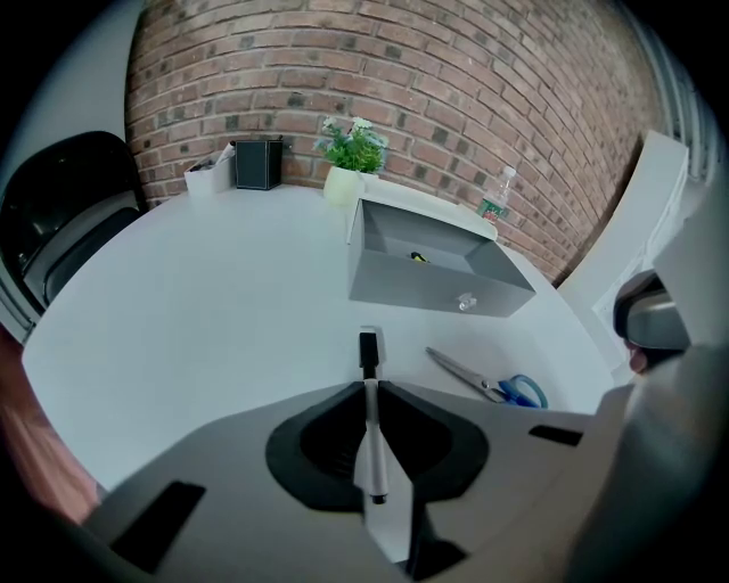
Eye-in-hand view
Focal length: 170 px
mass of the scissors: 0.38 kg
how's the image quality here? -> it's evenly lit and fairly clear, though a bit soft, with strong fisheye distortion and dark corners.
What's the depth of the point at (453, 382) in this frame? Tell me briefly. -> The point at (453, 382) has a depth from the camera of 12.8 cm.
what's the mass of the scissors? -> the scissors have a mass of 0.38 kg.
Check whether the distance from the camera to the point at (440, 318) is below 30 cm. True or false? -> True.
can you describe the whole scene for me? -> a gripper is holding a slim black and white object over a white table, with blue-handled scissors and an open grey box with a clear knob nearby. at the back of the table there's a potted plant, a plastic bottle, a black container and a white container, all in front of a brick wall. a black chair sits off to the left.
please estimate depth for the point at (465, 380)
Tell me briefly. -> Measured from the camera, the point at (465, 380) is 13.0 cm away.
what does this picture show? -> it's a wide-angle view from a gripper over a white table with scissors, an open grey box and a few other items by a brick wall.
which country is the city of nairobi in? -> nairobi is in kenya.
